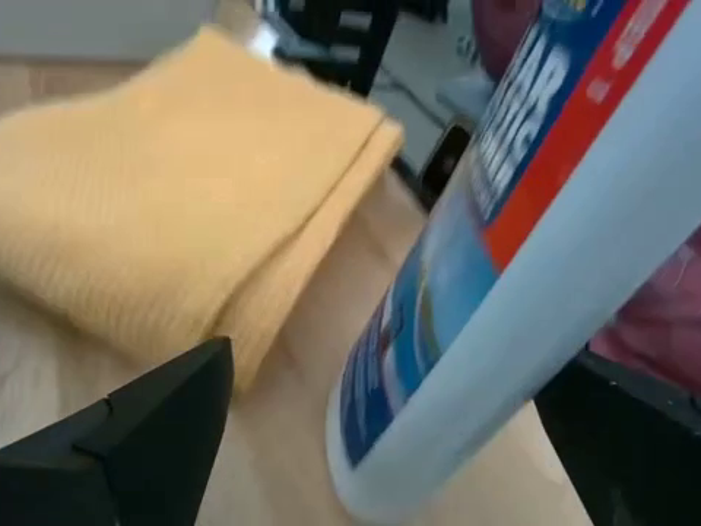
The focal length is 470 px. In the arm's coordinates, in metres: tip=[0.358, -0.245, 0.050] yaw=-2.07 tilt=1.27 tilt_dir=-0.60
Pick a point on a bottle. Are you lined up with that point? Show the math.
Bottle: at (548, 233)
Spot straight below the gripper: (376, 350)
Gap right in the image ≈ 0.007 m
Gap up in the image ≈ -0.018 m (measured in the arm's xy plane; from this camera angle, the point appears above the landing spot)
Image right, in the arm's axes = (cos(yaw), sin(yaw)) = (cos(-2.07), sin(-2.07)) = (-0.479, -0.878)
Image up, in the arm's axes = (-sin(yaw), cos(yaw)) = (0.878, -0.479)
Move = gap right × image right + gap up × image up = 0.007 × (-0.479, -0.878) + (-0.018) × (0.878, -0.479) = (-0.019, 0.002) m
Goal = tip + move = (0.358, -0.245) + (-0.019, 0.002) = (0.339, -0.243) m
Length of the move = √((-0.019)² + 0.002²) = 0.019 m
Lined up (within 0.02 m)? 0.019 < 0.02, so yes
